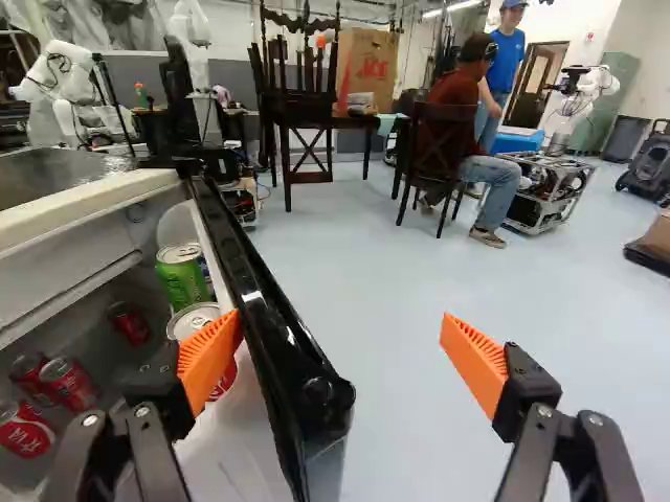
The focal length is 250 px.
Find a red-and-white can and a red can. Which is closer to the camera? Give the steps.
Red-and-white can: at (61, 373), depth: about 40.8 cm
Red can: at (127, 319), depth: about 53.3 cm
Comparison: 40.8 < 53.3
Answer: red-and-white can
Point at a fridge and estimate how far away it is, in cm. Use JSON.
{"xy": [87, 219], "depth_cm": 30.3}
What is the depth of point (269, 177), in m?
3.012
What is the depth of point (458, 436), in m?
0.813
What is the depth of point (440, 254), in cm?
176.9
